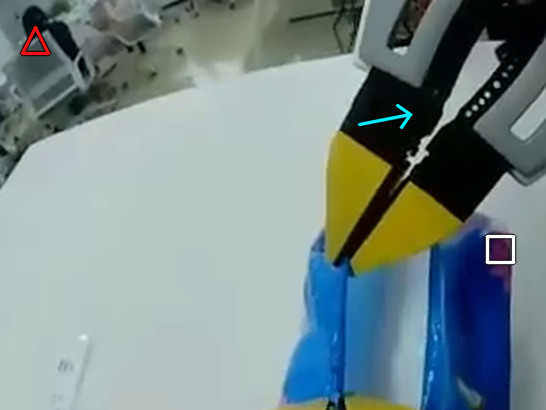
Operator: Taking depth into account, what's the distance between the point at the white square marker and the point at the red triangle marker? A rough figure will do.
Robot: Approximately 2.9 meters
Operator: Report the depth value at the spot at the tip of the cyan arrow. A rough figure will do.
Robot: Approximately 0.1 meters
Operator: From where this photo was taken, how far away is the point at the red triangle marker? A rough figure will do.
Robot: Approximately 2.1 meters
